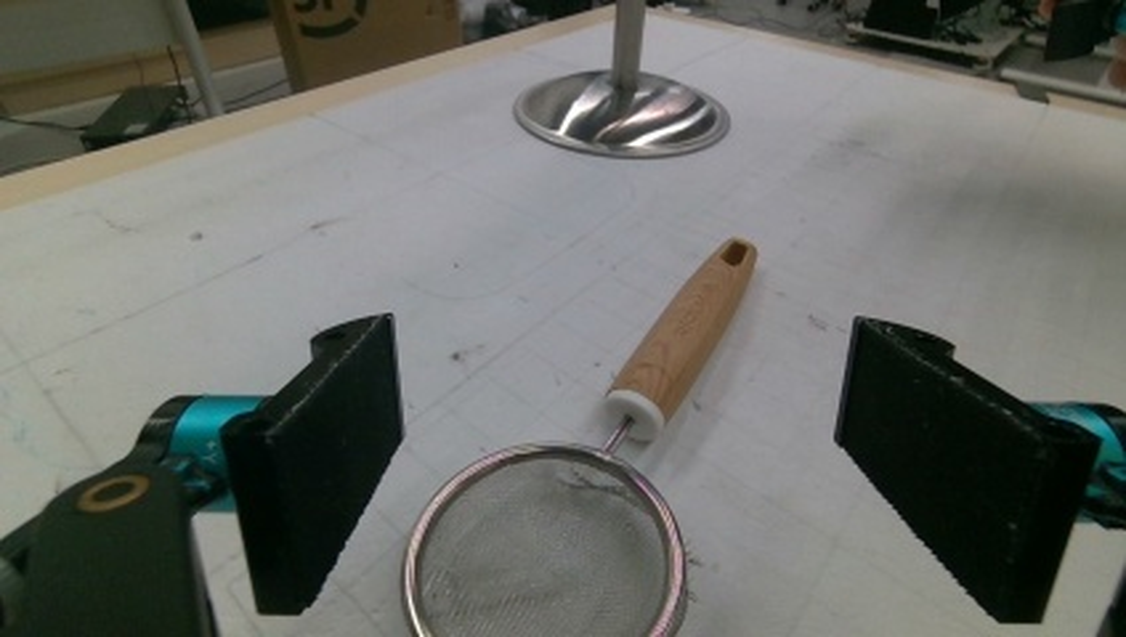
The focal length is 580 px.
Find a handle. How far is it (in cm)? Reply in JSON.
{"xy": [659, 375], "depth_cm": 18.5}
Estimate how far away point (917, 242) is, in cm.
28.8
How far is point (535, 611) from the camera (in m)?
0.148
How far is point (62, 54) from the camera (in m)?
1.432
